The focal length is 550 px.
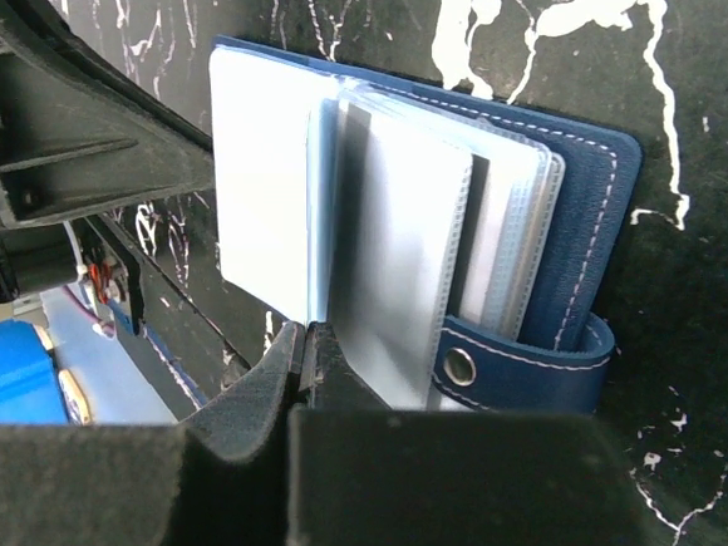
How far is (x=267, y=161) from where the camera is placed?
183 millimetres

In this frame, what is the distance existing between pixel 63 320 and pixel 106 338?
0.564 ft

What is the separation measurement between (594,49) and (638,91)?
0.01 metres

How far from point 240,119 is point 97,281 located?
0.989 ft

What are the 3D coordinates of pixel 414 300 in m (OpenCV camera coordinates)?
(0.012, 0.007, 0.138)

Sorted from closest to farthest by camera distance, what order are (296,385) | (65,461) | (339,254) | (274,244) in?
1. (65,461)
2. (296,385)
3. (339,254)
4. (274,244)

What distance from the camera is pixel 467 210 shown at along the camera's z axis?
0.12m

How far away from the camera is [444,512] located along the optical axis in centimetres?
3.1

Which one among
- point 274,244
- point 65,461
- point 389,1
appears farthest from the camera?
point 274,244

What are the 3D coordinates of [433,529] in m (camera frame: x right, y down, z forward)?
(0.004, 0.014, 0.030)

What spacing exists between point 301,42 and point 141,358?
330 millimetres

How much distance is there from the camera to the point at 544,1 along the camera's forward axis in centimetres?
11.5

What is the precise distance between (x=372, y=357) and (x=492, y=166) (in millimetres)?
70

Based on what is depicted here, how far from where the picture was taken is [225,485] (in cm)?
4.5

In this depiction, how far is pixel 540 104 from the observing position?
0.12m

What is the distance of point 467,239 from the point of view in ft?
0.41

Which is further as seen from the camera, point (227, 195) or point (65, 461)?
point (227, 195)

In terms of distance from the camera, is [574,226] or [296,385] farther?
[574,226]

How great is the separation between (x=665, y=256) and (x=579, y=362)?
2.8 centimetres

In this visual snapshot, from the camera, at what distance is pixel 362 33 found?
0.15 metres

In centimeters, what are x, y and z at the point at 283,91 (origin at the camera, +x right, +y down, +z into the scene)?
(-2.5, -5.6, 16.6)

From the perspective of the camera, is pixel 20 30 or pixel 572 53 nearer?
pixel 572 53

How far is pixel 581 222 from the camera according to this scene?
11.8 cm
